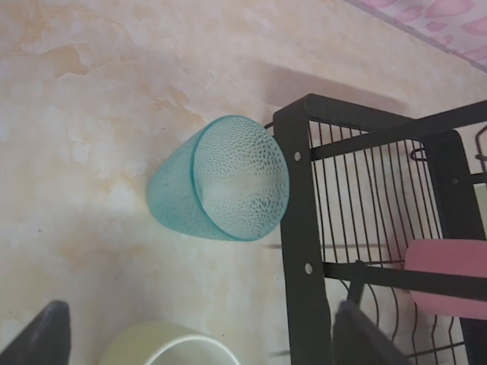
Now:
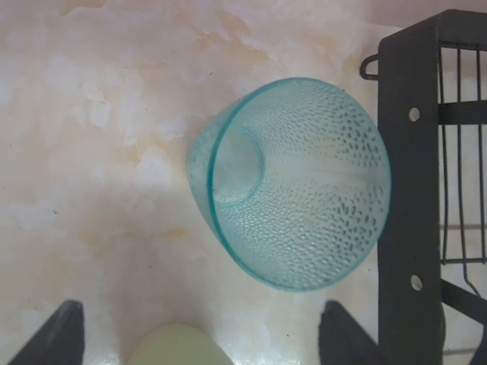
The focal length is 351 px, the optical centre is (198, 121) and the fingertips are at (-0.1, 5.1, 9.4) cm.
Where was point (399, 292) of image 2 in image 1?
[298, 281]
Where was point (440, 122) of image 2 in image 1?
[312, 159]
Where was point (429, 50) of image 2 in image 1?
[302, 118]
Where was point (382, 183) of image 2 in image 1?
[284, 180]
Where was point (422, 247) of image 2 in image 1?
[309, 242]
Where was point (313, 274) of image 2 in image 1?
[249, 237]
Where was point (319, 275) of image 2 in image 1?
[254, 233]
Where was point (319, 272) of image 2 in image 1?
[252, 236]
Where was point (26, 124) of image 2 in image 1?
[20, 156]
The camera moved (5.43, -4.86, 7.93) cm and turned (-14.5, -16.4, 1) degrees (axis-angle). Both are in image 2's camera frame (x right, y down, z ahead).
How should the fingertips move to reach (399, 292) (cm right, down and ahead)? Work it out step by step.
Same point in image 1: (298, 281)
Lens distortion: small
Without the rotation = (298, 281) rotated by (14.5, 16.4, -1) degrees = (408, 193)
Parallax in y = 193 − 292 = -99 px
Pixels from centre = 193 − 121 = 72 px
Depth = (focal length × move down − pixels from centre × move ahead) ÷ parallax = (351 × (-4.86) − 72 × 7.93) ÷ (-99) = (-1705.86 − 570.96) ÷ (-99) = -2276.82 ÷ (-99) = 23.0 cm
Right of the camera ≈ 13.3 cm
Down from the camera ≈ 10.5 cm
Offset = (right, down, depth) − fingertips = (13.3, 10.5, 23.0) − (-0.1, 5.1, 9.4) = (13.4, 5.4, 13.6) cm
Between the fingers? no
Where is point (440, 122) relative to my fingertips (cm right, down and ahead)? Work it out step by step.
Same point in image 1: (312, 159)
Lens distortion: small, but non-square pixels can throw off triangulation
Depth by eye ≈ 20.6 cm
Right of the camera = (x − centre x) × depth ÷ focal length = (440 − 198) × 20.6 ÷ 351 = 14.2 cm
Down from the camera = (y − centre y) × depth ÷ focal length = (122 − 121) × 20.6 ÷ 351 = 0.1 cm
Offset = (right, down, depth) − fingertips = (14.2, 0.1, 20.6) − (-0.1, 5.1, 9.4) = (14.3, -5.0, 11.2) cm
Between the fingers? no
